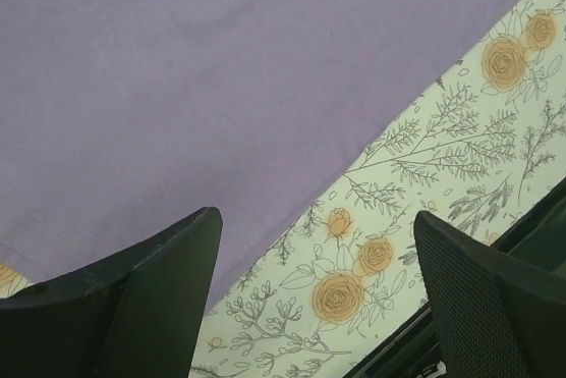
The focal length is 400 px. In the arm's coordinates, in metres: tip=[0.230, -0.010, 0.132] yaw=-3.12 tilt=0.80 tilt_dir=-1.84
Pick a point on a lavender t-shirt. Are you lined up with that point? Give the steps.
Lavender t-shirt: pixel (193, 64)
Going straight down, the gripper lands at: (265, 175)
Gap right in the picture: about -0.043 m
Gap up in the picture: about 0.070 m
Picture right, in the arm's axes = (cos(yaw), sin(yaw)) = (cos(-3.12), sin(-3.12)) = (-1.000, -0.022)
Picture up, in the arm's axes = (-sin(yaw), cos(yaw)) = (0.022, -1.000)
Move = gap right * picture right + gap up * picture up = -0.043 * (-1.000, -0.022) + 0.070 * (0.022, -1.000) = (0.045, -0.069) m
Goal = tip + move = (0.230, -0.010) + (0.045, -0.069) = (0.275, -0.079) m
Distance to move = sqrt(0.045^2 + (-0.069)^2) = 0.082 m
Lined up (within 0.02 m)? 0.082 >= 0.02, so no
